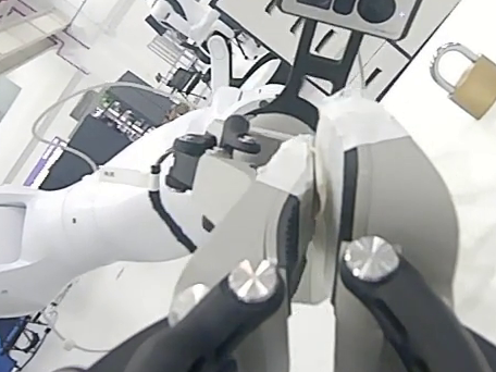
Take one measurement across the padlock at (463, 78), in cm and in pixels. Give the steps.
True size ≈ 4.0 cm
Edge pixels: (450, 97), (481, 55)
Apparent size = √((481 - 450)² + (97 - 55)²) = 52 px
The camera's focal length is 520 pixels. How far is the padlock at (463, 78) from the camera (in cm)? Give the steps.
Distance from the camera = focal length · true size / apparent size = 520 · 4.0 / 52 = 40.0 cm
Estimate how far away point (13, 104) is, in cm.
561.1
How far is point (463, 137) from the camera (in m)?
0.42
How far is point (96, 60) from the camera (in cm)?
578.5
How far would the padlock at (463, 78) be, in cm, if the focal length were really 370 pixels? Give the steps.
Distance from the camera = focal length · true size / apparent size = 370 · 4.0 / 52 = 28.5 cm
